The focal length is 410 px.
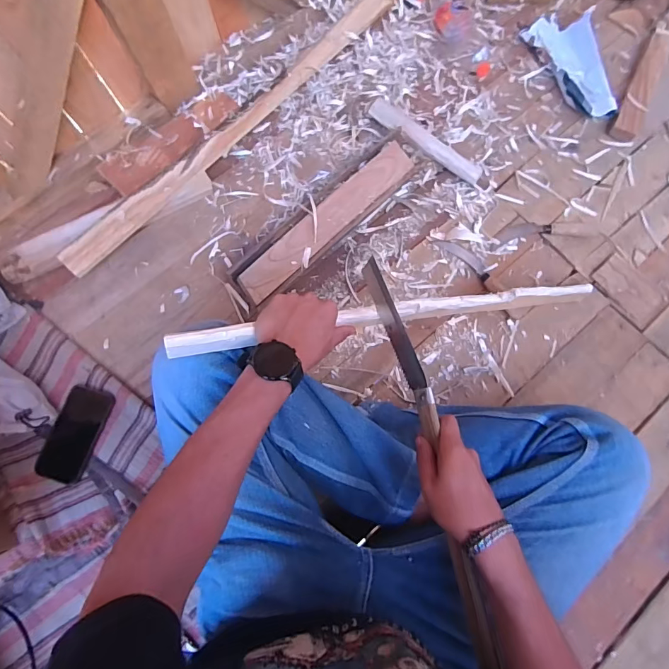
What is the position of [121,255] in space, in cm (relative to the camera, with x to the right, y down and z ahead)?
(-38.8, -14.3, 74.9)

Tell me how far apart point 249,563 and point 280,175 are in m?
0.66

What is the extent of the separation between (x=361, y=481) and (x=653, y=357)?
1.923 ft

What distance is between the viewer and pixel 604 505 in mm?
471

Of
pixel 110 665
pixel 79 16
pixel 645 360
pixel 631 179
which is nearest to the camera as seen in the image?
pixel 110 665

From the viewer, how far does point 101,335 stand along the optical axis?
2.360 ft

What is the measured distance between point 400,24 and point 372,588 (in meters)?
1.06

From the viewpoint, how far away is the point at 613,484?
47.2 cm

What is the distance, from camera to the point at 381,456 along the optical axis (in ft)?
1.73

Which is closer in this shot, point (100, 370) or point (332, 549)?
point (332, 549)

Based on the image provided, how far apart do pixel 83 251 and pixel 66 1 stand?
346 millimetres

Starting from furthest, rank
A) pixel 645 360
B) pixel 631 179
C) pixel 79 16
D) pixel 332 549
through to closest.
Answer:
pixel 631 179 → pixel 645 360 → pixel 79 16 → pixel 332 549

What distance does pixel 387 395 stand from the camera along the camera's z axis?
2.321ft

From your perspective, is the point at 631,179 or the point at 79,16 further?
the point at 631,179

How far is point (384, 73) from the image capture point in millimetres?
863

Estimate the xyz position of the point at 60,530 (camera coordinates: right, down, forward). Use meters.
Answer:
(-0.418, 0.298, 0.628)

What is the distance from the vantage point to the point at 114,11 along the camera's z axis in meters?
0.61

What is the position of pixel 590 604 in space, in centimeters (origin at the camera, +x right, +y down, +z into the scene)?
(39.8, 42.0, 64.0)

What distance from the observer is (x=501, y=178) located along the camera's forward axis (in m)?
0.82

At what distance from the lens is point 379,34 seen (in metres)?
0.89

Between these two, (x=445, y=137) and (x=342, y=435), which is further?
(x=445, y=137)

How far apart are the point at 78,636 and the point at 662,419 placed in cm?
85.2

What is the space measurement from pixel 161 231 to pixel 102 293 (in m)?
0.15
